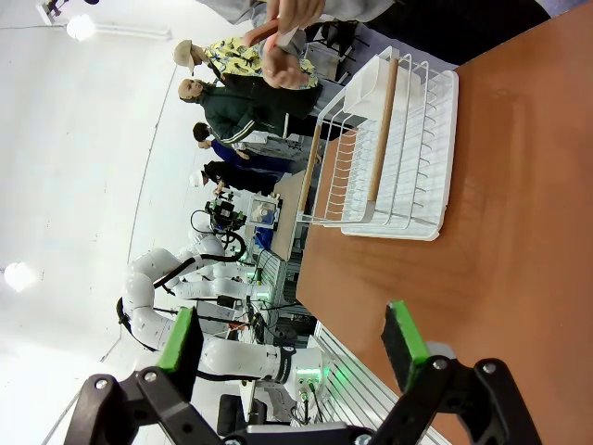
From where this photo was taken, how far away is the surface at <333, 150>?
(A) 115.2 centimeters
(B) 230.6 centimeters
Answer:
(A)
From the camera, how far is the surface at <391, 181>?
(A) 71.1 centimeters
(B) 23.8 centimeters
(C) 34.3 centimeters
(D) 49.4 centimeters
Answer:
(A)
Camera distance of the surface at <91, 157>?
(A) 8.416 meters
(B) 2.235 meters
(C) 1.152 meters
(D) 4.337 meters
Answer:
(D)
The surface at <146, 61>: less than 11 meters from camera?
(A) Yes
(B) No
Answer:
(A)
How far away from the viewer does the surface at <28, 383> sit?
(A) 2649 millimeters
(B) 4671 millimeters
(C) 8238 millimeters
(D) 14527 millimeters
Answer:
(A)
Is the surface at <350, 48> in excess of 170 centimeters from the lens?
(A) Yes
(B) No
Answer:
(A)
